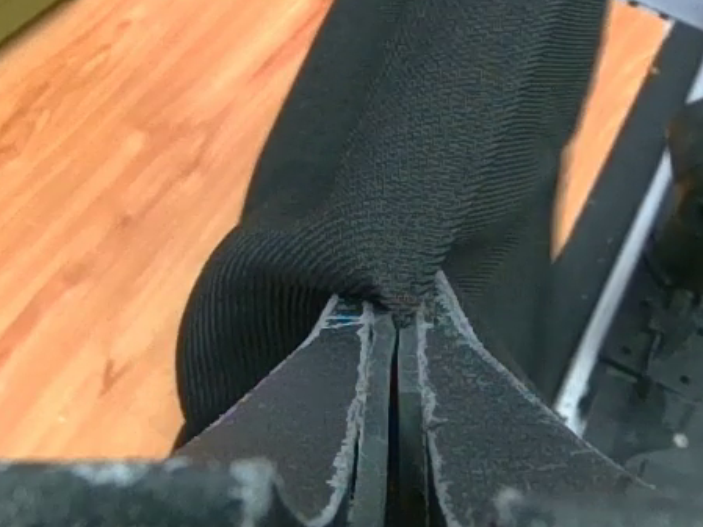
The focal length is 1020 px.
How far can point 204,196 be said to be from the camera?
690 mm

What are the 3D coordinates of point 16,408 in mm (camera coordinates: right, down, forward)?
(-190, 81, 597)

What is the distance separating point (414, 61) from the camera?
0.150 m

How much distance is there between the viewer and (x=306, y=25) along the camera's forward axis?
0.789 m

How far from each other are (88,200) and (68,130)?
62 mm

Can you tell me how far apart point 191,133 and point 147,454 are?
23.4 centimetres

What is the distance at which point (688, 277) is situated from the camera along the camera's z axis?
0.662 metres

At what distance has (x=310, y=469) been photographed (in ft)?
0.249

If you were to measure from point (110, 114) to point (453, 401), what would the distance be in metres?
0.663

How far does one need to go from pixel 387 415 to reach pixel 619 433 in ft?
1.840

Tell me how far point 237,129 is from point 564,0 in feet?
1.919

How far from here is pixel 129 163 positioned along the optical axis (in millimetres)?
697

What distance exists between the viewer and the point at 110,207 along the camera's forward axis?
2.219 feet

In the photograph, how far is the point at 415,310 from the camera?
0.395 feet

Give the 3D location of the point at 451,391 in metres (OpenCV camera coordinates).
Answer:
(0.009, 0.011, 0.094)

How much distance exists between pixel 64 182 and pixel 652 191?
0.416 m

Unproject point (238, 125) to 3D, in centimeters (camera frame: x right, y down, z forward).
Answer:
(-8.0, -10.0, 72.7)

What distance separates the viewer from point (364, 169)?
14.2 centimetres
